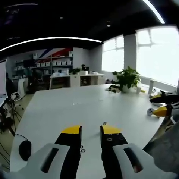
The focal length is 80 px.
Question: I want to know how far the point at (x=64, y=127) is from the camera.
1. 0.38 metres
2. 0.80 metres
3. 0.18 metres
Answer: 1

Question: I want to know how far the point at (x=56, y=81) is from the camera.
1. 4.45 metres
2. 9.47 metres
3. 20.15 metres
Answer: 1

Question: I want to know how far the point at (x=67, y=82) is from the camera.
1. 6.81 metres
2. 1.41 metres
3. 2.38 metres
4. 4.03 metres
Answer: 4

Question: I want to know how far the point at (x=124, y=74) is from the camera.
1. 1.01 metres
2. 0.50 metres
Answer: 1

Question: I want to know how far the point at (x=87, y=150) is from the camera.
1. 0.14 metres
2. 0.25 metres
Answer: 2

Question: I want to know how far the point at (x=53, y=37) is from the camera.
1. 5.39 metres
2. 3.10 metres
Answer: 2

Question: Depth of the point at (x=110, y=115) from the viewer?
1. 1.04 metres
2. 0.73 metres
3. 0.51 metres
Answer: 3

